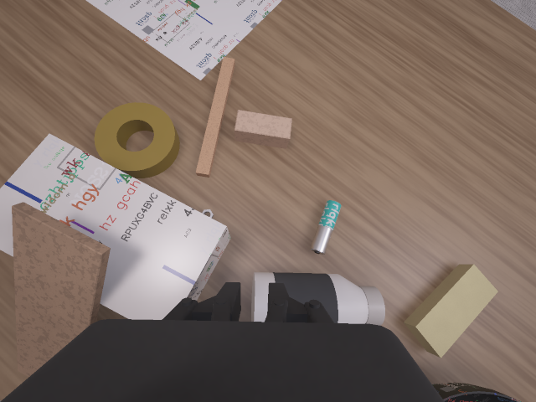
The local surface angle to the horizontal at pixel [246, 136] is 90°.
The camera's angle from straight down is 16°.
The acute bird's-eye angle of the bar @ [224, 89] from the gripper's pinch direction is 82°.
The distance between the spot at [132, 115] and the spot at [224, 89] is 93 millimeters.
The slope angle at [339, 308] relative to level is 3°.
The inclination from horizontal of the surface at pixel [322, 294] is 25°.
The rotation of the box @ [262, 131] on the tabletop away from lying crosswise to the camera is 7°.
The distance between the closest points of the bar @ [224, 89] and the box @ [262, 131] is 16 millimeters.
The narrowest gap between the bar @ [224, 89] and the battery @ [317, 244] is 114 millimeters.
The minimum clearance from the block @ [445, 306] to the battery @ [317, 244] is 94 millimeters.
